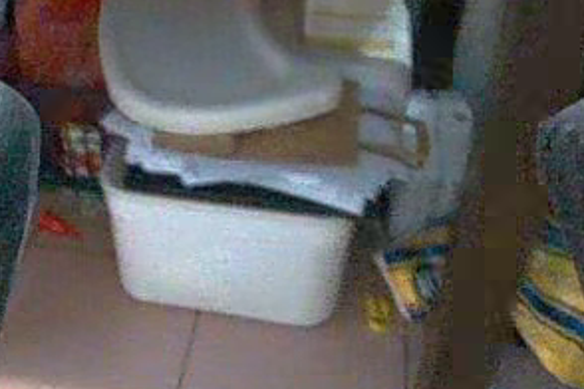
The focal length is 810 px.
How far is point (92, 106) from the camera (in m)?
1.172
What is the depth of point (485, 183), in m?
0.624
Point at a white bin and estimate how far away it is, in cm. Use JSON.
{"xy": [187, 249], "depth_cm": 99.6}
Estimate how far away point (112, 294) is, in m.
1.078
